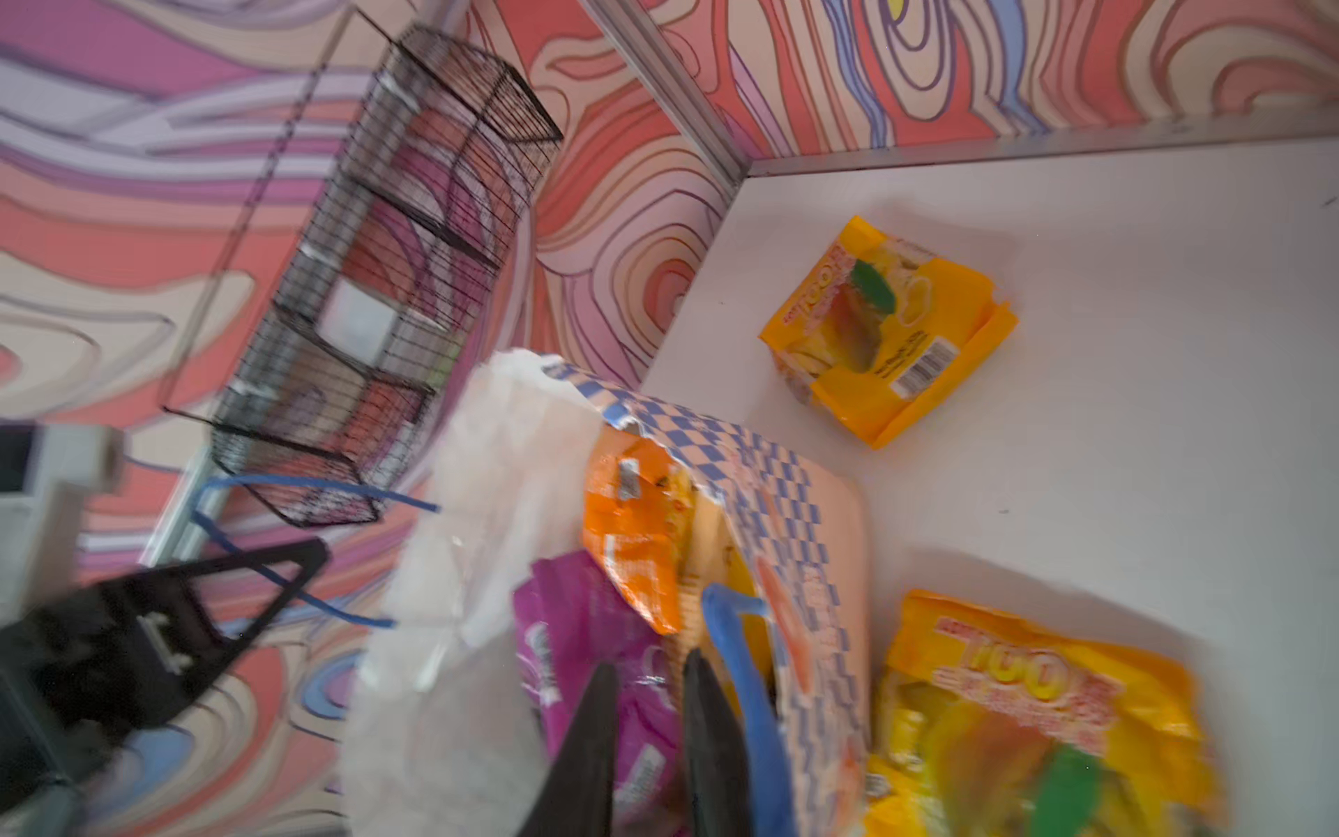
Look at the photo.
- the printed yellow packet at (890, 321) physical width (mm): 155
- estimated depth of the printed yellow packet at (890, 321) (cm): 36.2
